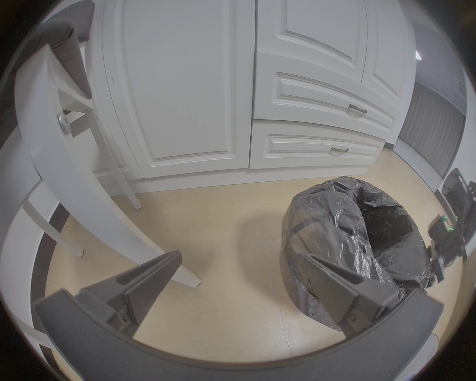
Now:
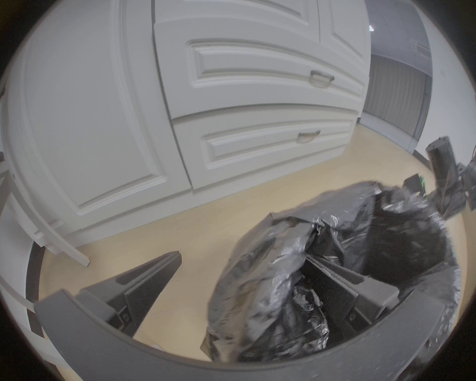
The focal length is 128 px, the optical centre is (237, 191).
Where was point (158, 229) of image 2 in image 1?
[212, 192]
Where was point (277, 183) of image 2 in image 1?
[307, 182]
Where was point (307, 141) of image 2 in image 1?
[337, 154]
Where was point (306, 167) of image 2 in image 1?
[331, 176]
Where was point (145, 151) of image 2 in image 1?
[229, 134]
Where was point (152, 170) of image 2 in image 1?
[228, 148]
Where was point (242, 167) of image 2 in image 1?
[286, 162]
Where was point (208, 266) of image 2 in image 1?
[249, 223]
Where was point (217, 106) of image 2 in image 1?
[283, 118]
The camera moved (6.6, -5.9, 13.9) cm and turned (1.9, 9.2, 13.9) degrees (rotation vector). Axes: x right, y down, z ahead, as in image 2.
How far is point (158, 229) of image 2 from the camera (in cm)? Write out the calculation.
Match in image 1: (212, 192)
Lens distortion: too large to triangulate
Estimated depth ~ 33.9 cm
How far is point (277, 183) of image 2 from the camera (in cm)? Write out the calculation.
Match in image 1: (307, 182)
Lens distortion: too large to triangulate
Estimated depth ~ 45.8 cm
